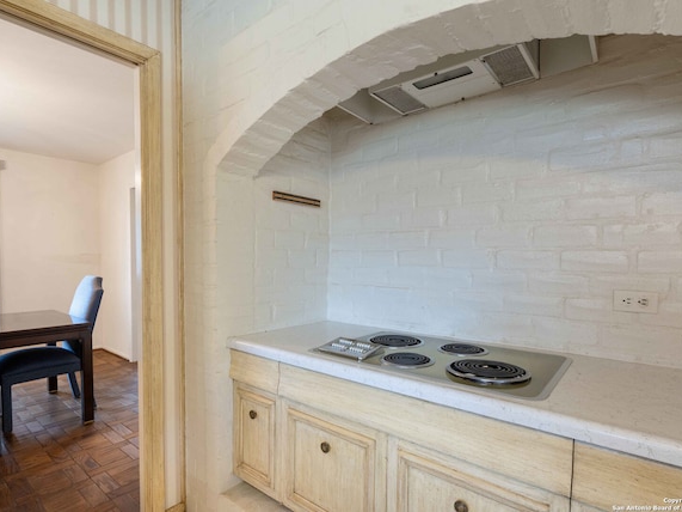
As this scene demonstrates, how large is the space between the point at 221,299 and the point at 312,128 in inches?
43.1

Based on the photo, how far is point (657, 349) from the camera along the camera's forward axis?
124cm

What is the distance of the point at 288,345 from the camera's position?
4.87 feet

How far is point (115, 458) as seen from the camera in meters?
2.18

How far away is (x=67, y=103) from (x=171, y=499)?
9.76 feet

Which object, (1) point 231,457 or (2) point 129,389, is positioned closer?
(1) point 231,457

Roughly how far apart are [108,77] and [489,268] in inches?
107

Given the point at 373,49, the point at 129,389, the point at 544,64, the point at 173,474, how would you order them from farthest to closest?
1. the point at 129,389
2. the point at 173,474
3. the point at 544,64
4. the point at 373,49

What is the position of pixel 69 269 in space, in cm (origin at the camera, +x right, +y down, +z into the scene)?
(-356, 18, 447)

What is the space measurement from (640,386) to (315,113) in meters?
1.41

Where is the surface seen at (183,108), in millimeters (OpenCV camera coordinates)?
(-773, -723, 1682)

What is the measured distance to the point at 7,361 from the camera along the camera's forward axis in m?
2.55

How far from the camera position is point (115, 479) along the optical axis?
1974mm

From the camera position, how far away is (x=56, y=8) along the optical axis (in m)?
1.29

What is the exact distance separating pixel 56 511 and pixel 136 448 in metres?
0.61

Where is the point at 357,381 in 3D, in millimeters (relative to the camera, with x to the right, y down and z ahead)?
(56, 426, 1188)

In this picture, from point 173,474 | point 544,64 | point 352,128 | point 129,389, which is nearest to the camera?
point 544,64

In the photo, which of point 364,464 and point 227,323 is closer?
point 364,464

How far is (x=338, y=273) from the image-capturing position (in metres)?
2.09

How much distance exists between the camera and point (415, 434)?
1.07m

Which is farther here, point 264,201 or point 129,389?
point 129,389

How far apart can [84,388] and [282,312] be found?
194 centimetres

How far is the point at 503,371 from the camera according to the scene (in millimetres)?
1120
